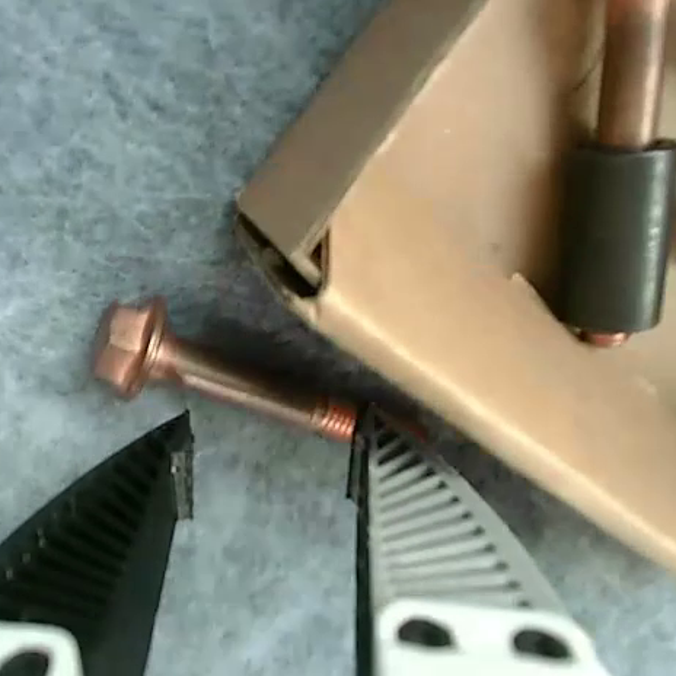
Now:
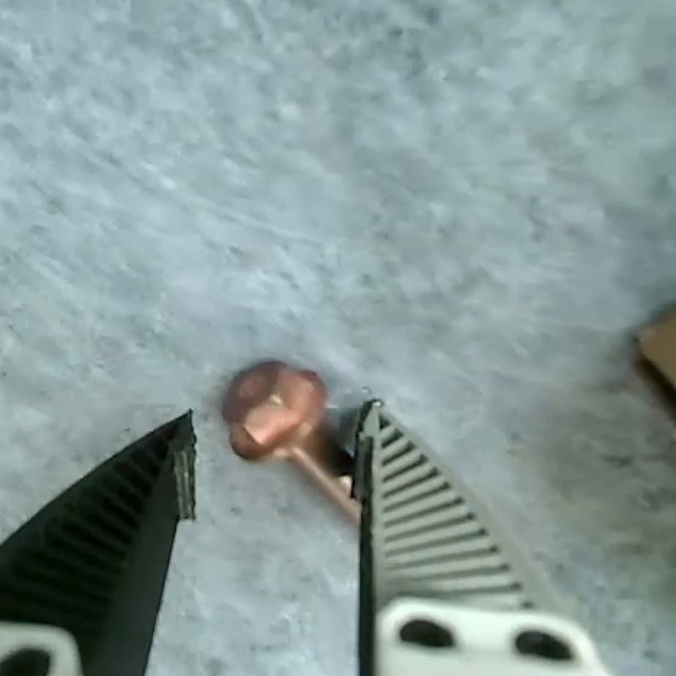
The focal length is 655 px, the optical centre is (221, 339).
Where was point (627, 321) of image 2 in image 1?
[223, 189]
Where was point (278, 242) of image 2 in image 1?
out of view
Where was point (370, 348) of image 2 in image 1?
[9, 245]
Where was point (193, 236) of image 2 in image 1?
out of view
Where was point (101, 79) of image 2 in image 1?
out of view
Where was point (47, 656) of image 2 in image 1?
on the gripper
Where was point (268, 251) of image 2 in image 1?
out of view
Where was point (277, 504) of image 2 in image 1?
out of view
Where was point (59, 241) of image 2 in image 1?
out of view
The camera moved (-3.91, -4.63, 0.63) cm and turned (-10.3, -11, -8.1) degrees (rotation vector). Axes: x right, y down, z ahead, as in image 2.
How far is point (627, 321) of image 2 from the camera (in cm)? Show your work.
Same point in image 1: (223, 189)
Lens distortion: small
Corrected for the turn = (223, 189) rotated by (10.3, 11, 8.1) degrees = (386, 64)
Shift in y = 64 - 321 = -257 px
Pixels from centre = 64 - 339 = -275 px
Depth = (focal length × move down - pixels from centre × move ahead) / shift = (655 × (-4.63) - (-275) × 0.63) / (-257) = (-3032.65 - (-173.25)) / (-257) = -2859.4 / (-257) = 11.1 cm
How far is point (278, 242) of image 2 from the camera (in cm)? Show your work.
Same point in image 1: out of view, so can't triangulate
Depth by eye ≈ 11.1 cm
